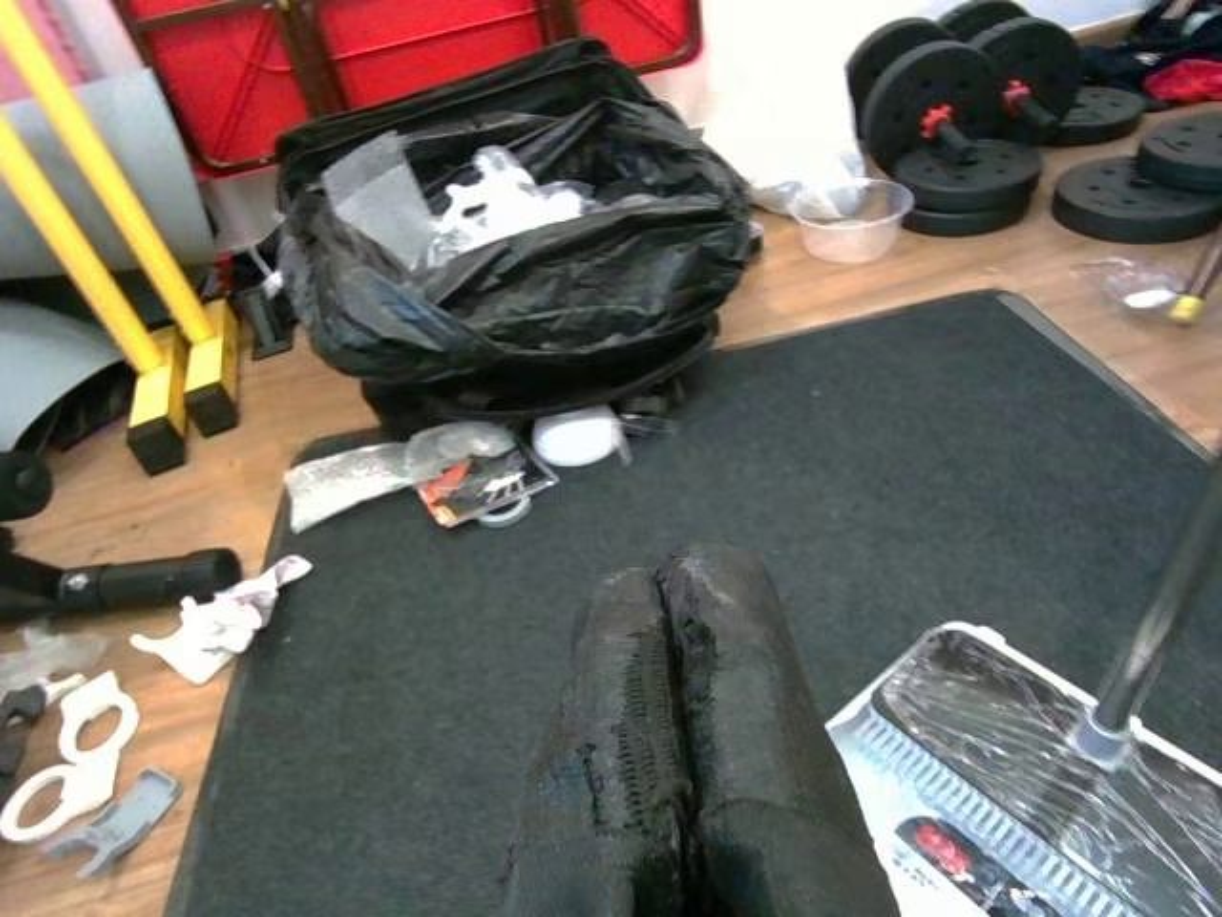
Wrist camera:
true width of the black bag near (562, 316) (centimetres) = 46.9
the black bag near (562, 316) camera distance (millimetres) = 802
